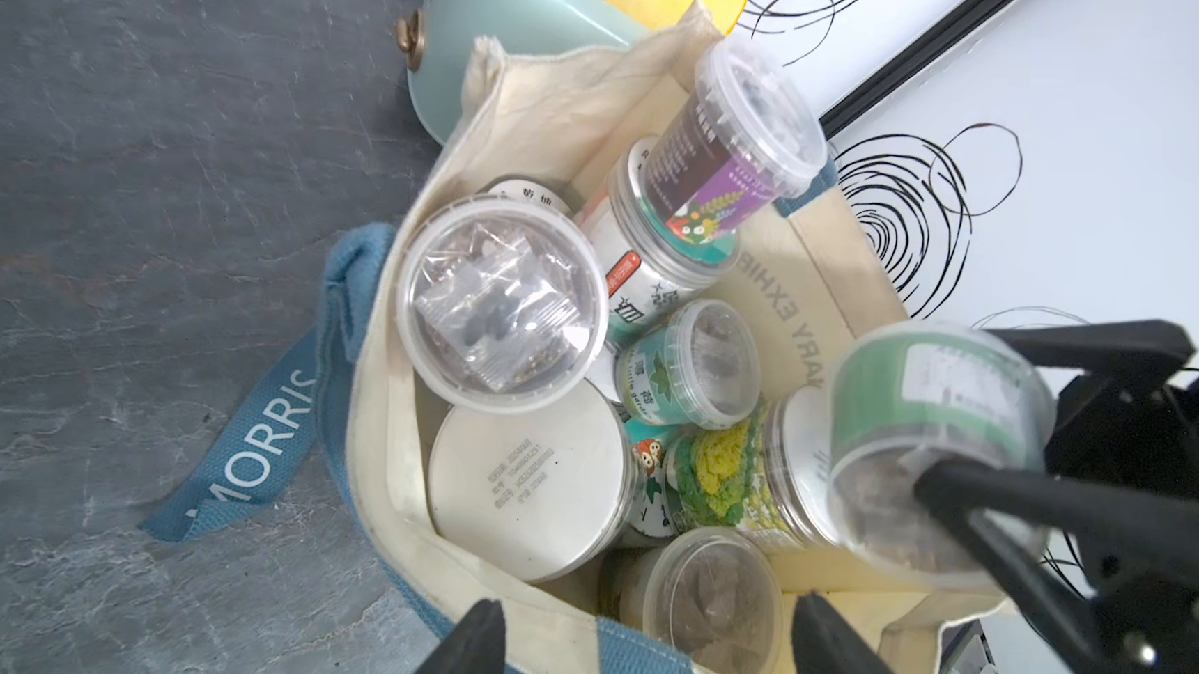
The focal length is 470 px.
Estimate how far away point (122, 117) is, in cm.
26.3
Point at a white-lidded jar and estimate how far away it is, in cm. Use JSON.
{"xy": [504, 303], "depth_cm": 15.5}
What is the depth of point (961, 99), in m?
0.702
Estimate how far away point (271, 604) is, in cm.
24.0
